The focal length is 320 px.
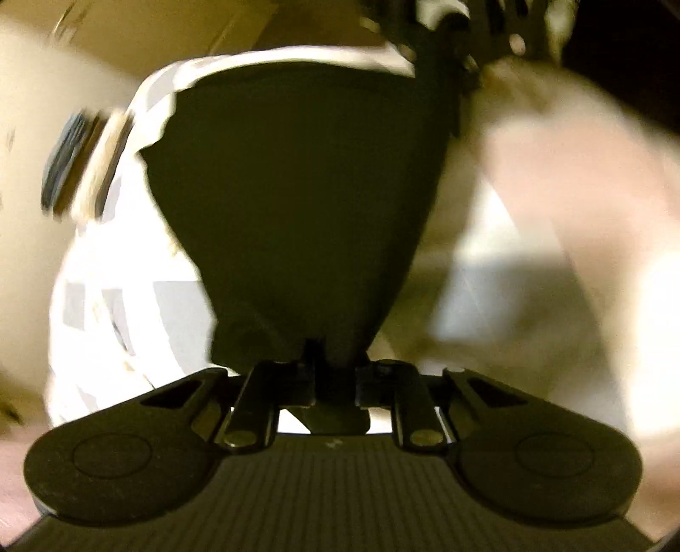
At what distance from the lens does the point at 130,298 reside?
395 mm

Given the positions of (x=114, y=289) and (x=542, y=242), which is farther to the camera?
(x=114, y=289)

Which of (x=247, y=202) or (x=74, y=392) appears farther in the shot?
(x=74, y=392)

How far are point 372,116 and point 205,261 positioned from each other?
175 mm

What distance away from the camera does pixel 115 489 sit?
38mm

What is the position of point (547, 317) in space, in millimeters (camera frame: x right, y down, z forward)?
(110, 24, 137)

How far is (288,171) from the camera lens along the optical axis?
0.729ft

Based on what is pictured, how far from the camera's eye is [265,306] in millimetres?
210

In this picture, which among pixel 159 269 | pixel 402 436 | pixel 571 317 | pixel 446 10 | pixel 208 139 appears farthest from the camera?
pixel 159 269

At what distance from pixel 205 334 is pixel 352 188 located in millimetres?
200

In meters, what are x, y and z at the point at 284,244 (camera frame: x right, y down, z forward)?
(-0.035, -0.018, 0.212)

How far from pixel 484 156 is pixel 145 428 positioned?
0.200 meters

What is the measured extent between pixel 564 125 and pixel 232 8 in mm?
1815

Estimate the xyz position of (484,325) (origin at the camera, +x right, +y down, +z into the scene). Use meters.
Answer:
(0.079, 0.029, 0.155)

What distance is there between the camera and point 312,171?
21.1cm

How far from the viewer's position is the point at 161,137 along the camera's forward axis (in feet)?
1.122

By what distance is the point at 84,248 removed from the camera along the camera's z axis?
625 mm

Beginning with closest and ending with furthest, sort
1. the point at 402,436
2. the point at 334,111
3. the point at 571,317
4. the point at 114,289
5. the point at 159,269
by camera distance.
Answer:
the point at 402,436
the point at 571,317
the point at 334,111
the point at 159,269
the point at 114,289

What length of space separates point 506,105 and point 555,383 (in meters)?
0.164

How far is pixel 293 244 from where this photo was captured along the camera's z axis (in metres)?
0.209

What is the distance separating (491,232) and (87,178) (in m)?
0.771

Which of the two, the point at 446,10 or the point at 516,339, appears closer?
the point at 446,10

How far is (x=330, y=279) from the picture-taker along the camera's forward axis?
0.188 meters
